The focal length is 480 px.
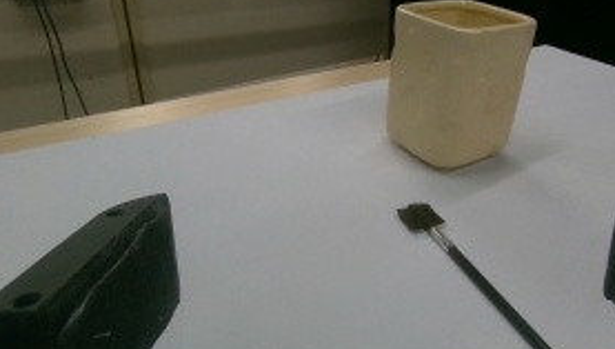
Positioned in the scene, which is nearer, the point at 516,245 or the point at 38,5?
the point at 516,245

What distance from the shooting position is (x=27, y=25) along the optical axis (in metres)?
1.279

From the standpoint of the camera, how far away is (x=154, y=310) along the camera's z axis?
84 millimetres

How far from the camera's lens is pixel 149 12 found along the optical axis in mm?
1446

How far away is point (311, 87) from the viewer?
0.571 metres

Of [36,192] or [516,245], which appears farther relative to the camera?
[36,192]

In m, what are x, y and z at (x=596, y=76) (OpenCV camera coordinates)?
(0.351, -0.119, 0.559)

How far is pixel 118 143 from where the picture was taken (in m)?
0.399

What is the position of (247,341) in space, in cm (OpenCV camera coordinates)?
(-2.8, 7.9, 23.0)

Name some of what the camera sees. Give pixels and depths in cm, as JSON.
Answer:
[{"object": "cup", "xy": [458, 83], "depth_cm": 32.0}, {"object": "thin brush", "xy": [502, 305], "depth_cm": 24.2}]

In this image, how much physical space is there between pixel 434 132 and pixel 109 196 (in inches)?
9.03

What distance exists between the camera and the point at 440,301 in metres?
0.250

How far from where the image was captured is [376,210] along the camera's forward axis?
0.321m

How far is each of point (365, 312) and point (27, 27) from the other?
1.346 m

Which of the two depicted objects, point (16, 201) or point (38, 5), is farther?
point (38, 5)

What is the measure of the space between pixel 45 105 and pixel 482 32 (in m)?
1.358

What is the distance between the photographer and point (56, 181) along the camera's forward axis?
0.351m

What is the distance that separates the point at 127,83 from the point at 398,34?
1.296m
